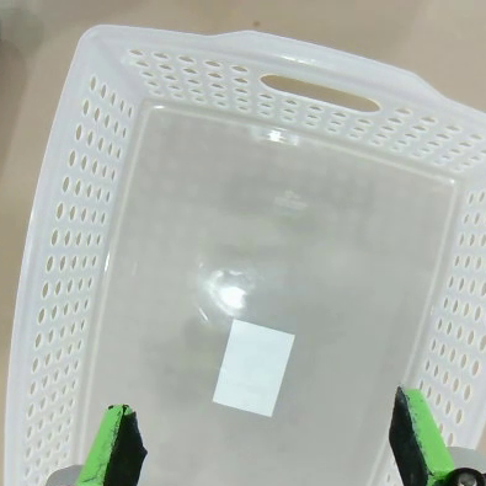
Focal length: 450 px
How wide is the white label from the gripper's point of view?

3.6 centimetres

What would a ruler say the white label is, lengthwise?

5.1 centimetres

